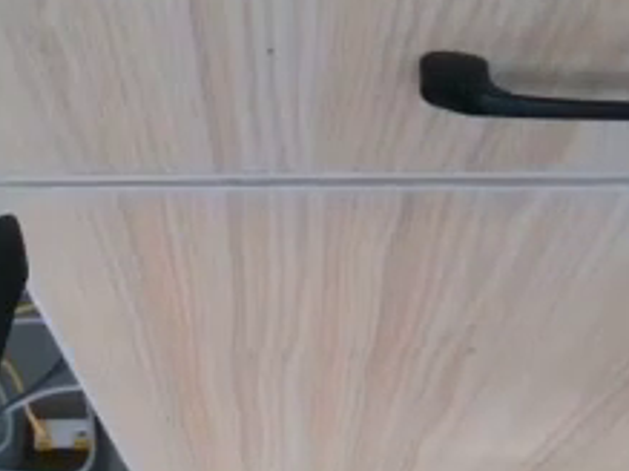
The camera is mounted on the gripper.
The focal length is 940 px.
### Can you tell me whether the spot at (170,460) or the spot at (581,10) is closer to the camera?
Of the spot at (170,460) and the spot at (581,10), the lower depth value goes to the spot at (581,10).

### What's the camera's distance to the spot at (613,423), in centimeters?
The estimated depth of the spot at (613,423) from the camera is 62.3 centimetres.

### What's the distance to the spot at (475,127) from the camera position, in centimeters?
Looking through the camera, the spot at (475,127) is about 33.4 centimetres away.

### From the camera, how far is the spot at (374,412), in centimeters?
The distance between the lens and the spot at (374,412) is 58.2 centimetres.

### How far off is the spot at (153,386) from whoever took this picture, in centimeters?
In camera coordinates, the spot at (153,386) has a depth of 52.9 centimetres.

